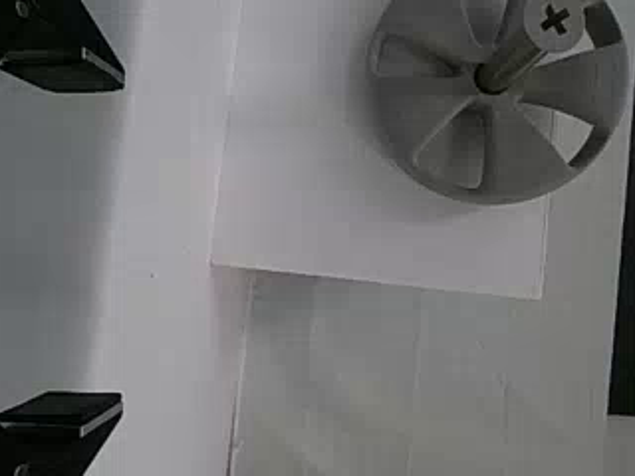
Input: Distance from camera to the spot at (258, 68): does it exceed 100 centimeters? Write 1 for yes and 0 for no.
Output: 0
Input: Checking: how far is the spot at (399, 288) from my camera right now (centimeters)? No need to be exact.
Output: 110 centimeters
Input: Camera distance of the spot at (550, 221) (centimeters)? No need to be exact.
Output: 115 centimeters
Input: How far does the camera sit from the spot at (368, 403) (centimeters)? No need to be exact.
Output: 108 centimeters
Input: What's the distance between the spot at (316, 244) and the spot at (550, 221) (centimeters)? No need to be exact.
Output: 91 centimeters
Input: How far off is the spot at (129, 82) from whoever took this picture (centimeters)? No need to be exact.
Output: 22 centimeters
